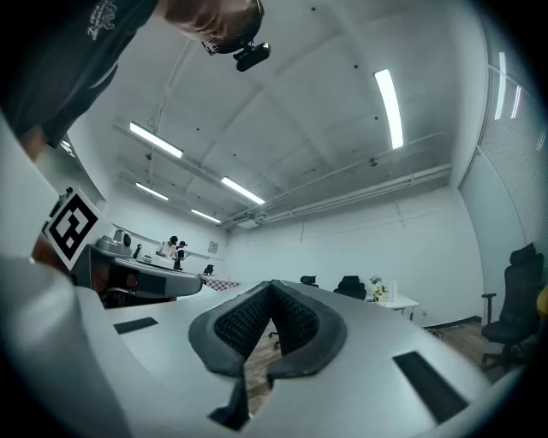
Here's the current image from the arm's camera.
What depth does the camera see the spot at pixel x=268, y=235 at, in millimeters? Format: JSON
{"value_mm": 4528}
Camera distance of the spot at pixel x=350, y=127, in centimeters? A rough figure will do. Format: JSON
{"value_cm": 207}
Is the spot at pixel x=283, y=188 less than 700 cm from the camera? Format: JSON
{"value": true}
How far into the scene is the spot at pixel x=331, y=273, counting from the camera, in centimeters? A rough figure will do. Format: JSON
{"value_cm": 260}
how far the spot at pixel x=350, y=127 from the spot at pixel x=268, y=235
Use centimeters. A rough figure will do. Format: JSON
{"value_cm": 388}
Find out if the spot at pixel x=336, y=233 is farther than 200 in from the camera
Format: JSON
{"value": false}
